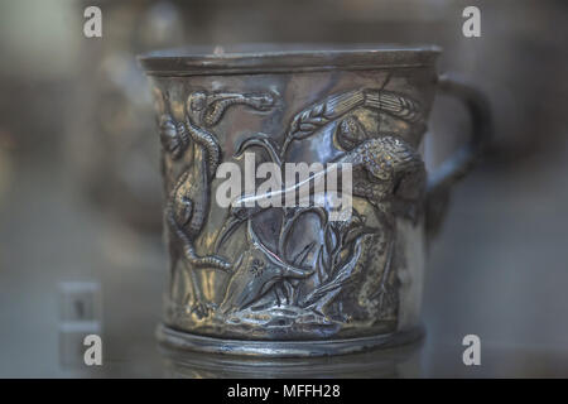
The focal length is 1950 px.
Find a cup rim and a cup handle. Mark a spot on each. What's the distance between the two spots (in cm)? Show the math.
Cup rim: pixel (284, 57), depth ≈ 55.4 cm
Cup handle: pixel (461, 154), depth ≈ 61.8 cm
Gap in the image plane ≈ 6.2 cm
Depth gap = 61.8 − 55.4 = 6.4 cm
Straight-line distance = √(gap in the image plane² + depth gap²) = √(6.2² + 6.4²) = 8.9 cm
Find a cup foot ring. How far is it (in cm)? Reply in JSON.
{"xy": [280, 346], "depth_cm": 56.4}
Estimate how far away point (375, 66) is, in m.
0.56
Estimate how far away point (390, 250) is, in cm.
57.3
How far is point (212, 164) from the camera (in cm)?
56.6
